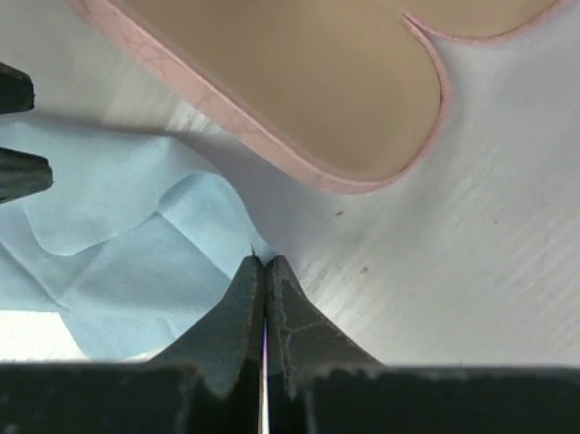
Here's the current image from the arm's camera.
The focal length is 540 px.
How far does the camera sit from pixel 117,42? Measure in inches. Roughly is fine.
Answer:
about 5 in
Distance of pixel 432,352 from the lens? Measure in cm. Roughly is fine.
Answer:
about 18 cm
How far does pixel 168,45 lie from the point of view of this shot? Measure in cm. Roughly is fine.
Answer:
about 12 cm
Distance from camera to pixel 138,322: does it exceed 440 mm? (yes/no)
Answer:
no
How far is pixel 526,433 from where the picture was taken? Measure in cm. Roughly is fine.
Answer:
about 3 cm
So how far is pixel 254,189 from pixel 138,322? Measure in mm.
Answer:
about 65 mm
